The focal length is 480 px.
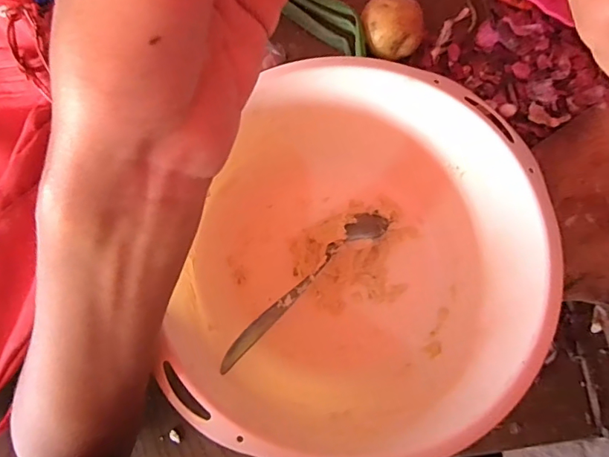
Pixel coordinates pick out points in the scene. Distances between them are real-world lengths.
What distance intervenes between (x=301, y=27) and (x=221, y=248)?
20.7 cm

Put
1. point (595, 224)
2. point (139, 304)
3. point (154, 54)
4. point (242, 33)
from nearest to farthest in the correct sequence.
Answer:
point (154, 54), point (242, 33), point (139, 304), point (595, 224)

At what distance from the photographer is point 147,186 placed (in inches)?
5.46

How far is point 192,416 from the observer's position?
26.6 cm

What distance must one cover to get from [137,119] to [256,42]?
2.24 inches

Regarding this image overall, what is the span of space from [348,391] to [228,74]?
25.6 centimetres

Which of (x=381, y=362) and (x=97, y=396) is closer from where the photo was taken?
(x=97, y=396)

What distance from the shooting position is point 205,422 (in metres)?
0.26

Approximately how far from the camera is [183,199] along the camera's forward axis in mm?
152

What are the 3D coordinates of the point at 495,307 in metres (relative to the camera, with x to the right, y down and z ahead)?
(0.122, 0.051, 0.323)

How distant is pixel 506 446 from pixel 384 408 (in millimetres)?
122

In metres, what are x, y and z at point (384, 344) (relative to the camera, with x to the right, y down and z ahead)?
(0.060, 0.090, 0.374)

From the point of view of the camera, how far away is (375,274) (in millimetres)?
379

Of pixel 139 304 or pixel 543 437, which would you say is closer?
pixel 139 304

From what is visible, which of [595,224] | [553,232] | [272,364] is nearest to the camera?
[553,232]

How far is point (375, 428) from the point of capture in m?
0.29

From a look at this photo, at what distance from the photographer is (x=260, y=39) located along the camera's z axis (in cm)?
16.0

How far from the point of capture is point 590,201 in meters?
0.39

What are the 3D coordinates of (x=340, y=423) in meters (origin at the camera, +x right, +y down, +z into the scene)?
(0.022, 0.124, 0.306)

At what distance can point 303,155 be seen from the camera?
38.4cm

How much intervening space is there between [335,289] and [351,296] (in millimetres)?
14

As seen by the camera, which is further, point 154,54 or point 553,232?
point 553,232

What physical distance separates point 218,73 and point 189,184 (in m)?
0.04
